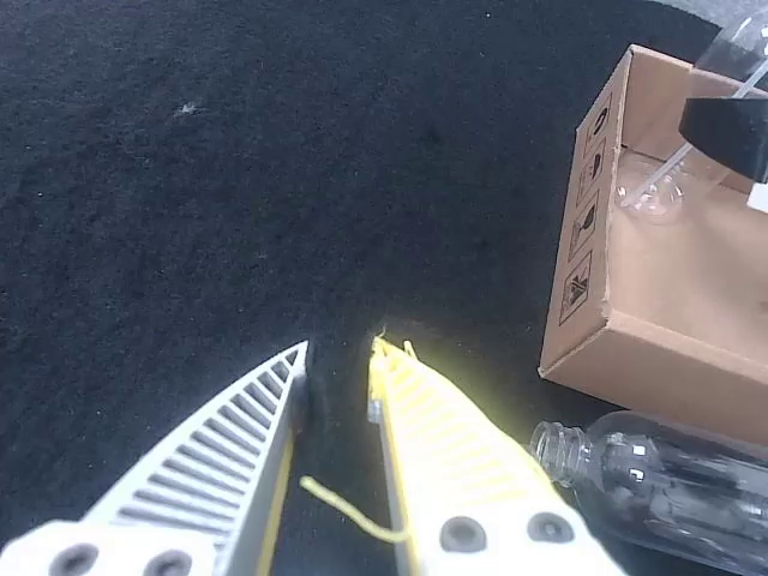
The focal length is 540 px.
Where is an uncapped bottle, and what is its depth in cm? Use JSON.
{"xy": [654, 481], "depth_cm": 17.1}
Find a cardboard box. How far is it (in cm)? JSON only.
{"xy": [600, 265], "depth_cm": 19.6}
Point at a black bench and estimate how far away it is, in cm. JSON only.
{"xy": [181, 180], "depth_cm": 24.3}
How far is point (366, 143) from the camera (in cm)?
27.0
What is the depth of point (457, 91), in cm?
29.9
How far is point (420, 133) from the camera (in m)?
0.279
